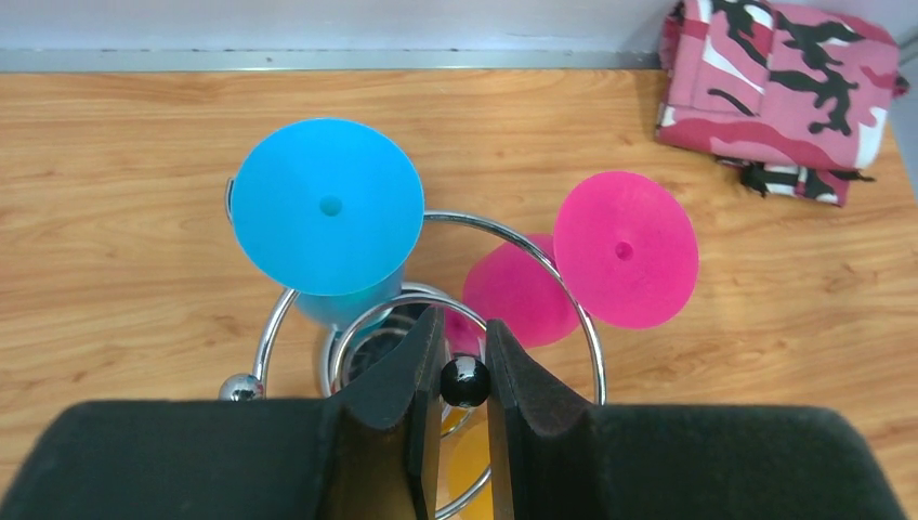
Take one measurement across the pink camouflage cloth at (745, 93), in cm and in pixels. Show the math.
True span ≈ 23.5 cm
Edges: (669, 82), (886, 115)
Span in pixels = √((886 - 669)² + (115 - 82)²) = 219 px
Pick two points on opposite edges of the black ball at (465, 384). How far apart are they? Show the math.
True span ≈ 1.3 cm
Edges: (465, 355), (465, 407)
Span in pixels = 407 - 355 = 52 px
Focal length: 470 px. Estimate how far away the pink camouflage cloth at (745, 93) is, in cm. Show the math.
Depth = focal length · true span / span in pixels = 470 · 23.5 / 219 = 50.4 cm
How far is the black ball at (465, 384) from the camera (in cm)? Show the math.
Depth = focal length · true span / span in pixels = 470 · 1.3 / 52 = 11.8 cm
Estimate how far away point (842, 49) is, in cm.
50.3
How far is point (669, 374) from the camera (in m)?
0.468
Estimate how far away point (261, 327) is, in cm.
39.8
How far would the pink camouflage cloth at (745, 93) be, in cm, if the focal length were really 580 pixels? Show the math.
Depth = focal length · true span / span in pixels = 580 · 23.5 / 219 = 62.2 cm
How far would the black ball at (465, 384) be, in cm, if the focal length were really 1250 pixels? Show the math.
Depth = focal length · true span / span in pixels = 1250 · 1.3 / 52 = 31.2 cm
